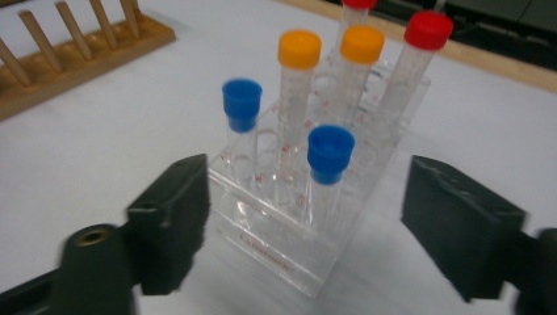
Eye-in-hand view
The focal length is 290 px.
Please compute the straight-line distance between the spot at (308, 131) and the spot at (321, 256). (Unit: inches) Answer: 2.9 inches.
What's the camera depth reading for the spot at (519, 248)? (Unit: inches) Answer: 2.5 inches.
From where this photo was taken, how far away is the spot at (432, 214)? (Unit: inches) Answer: 3.2 inches.
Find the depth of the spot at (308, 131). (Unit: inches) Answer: 6.7 inches.
